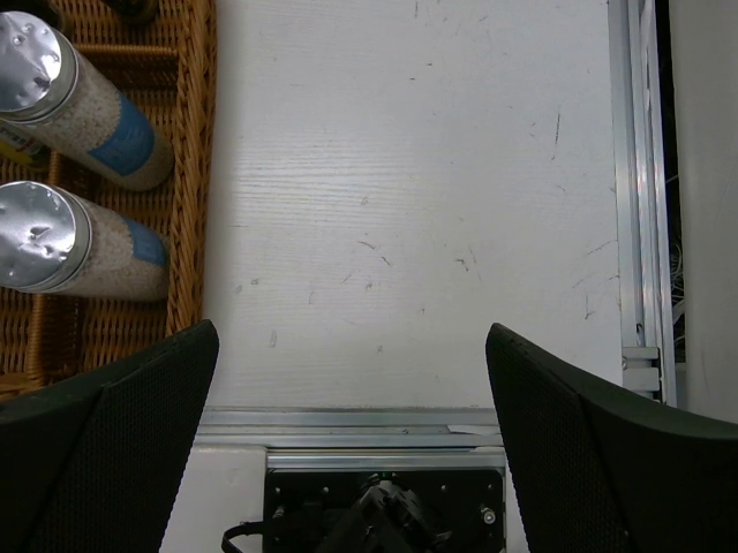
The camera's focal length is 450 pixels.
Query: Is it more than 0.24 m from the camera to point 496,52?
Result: yes
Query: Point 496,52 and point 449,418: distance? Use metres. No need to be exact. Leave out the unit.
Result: 0.34
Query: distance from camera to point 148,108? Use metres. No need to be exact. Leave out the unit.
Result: 0.39
